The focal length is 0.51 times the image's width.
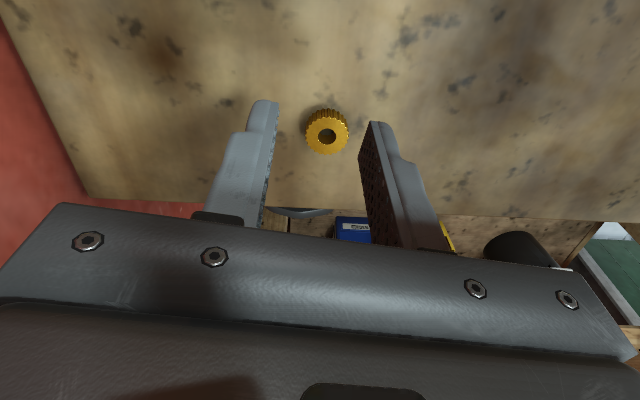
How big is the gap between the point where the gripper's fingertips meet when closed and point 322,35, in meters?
0.07

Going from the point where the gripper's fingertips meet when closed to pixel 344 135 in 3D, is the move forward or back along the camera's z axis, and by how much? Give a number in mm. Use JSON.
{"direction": "forward", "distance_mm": 65}

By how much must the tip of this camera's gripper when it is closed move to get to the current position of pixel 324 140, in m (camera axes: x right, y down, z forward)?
(0.003, -0.009, 0.072)

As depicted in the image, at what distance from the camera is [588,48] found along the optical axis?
0.632 feet

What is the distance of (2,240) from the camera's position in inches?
7.55

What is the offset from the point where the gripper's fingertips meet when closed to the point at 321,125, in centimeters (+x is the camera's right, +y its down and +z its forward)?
(0.1, -1.6, 6.0)

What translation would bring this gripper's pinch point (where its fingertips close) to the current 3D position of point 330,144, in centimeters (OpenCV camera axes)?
(0.7, -0.5, 6.9)

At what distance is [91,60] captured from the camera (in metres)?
0.20

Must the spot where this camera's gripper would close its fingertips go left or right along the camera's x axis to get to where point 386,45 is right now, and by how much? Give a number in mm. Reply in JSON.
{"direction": "right", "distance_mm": 37}

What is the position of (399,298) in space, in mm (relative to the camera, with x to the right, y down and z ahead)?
(14, 18, 61)

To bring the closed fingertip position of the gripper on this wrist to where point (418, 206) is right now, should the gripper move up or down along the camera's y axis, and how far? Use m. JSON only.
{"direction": "down", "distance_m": 0.032}

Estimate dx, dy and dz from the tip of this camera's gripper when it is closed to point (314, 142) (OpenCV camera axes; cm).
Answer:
(-0.4, -0.7, 6.8)

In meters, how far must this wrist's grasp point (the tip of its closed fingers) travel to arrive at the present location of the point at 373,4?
0.08

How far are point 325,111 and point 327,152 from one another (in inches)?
1.04

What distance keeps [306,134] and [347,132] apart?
0.03 metres

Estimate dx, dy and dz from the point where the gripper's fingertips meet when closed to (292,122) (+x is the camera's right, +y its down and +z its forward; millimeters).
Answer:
(-18, -20, 72)

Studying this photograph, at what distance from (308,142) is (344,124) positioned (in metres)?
0.03

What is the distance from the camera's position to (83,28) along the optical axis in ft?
0.60

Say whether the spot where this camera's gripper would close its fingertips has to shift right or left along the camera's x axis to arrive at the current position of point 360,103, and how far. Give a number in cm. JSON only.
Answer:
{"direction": "right", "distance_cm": 2.5}

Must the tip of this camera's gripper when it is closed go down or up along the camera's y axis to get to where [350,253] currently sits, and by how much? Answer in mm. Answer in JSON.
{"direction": "down", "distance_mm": 41}
